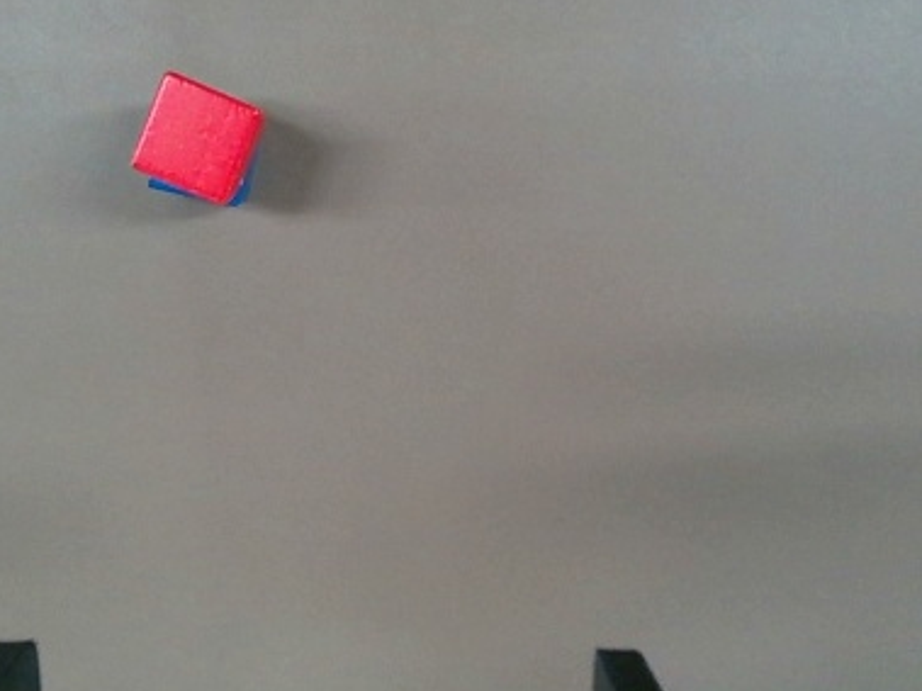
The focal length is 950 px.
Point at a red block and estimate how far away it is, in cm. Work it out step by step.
Location: (200, 132)
Opposite edges: (146, 117), (249, 161)
Span in pixels = √((249 − 146)² + (161 − 117)²) = 112 px
Physical span ≈ 5.4 cm
Distance = focal length × physical span ÷ span in pixels = 950 × 5.4 ÷ 112 = 45.8 cm
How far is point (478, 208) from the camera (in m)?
0.555
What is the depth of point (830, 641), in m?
0.616
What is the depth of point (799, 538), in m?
0.601
